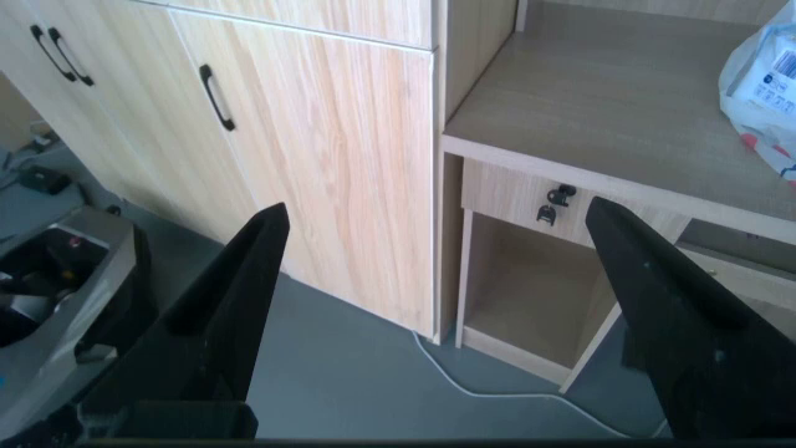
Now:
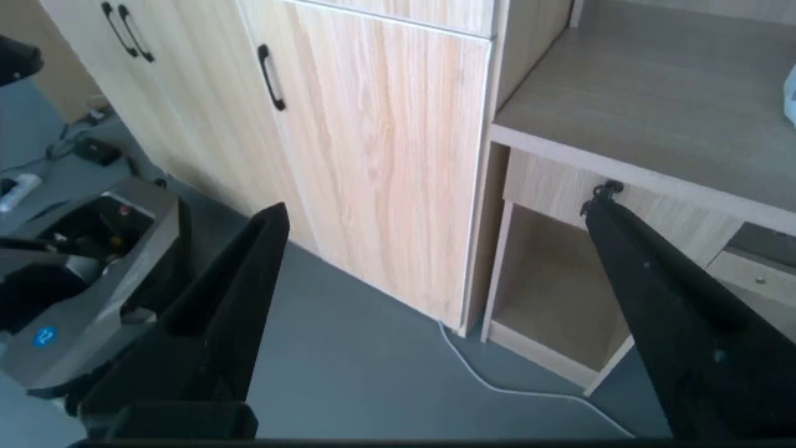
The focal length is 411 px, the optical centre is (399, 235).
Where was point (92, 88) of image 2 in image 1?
[32, 114]
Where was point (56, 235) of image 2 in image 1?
[1, 274]
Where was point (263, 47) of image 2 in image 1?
[205, 67]
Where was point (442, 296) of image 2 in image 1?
[412, 306]
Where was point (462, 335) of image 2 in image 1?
[436, 342]
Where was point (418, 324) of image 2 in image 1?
[392, 335]
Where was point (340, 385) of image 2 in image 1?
[316, 405]
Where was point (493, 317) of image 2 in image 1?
[465, 323]
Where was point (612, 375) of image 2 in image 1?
[584, 371]
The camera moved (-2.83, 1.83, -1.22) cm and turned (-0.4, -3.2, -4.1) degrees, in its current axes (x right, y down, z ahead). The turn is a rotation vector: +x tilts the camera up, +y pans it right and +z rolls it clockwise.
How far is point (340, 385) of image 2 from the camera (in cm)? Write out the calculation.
In image 1: (316, 405)
Lens distortion: small
With the camera's turn undone = (316, 405) rotated by (0.4, 3.2, 4.1) degrees = (328, 394)
Shift in x = 328 - 340 = -12 px
Pixels from centre = 328 - 399 = -71 px
Depth = (focal length * move right - pixels from centre * move ahead) / shift = (411 * (-2.83) - (-71) * (-1.22)) / (-12) = (-1163.13 - 86.62) / (-12) = -1249.75 / (-12) = 104.1 cm
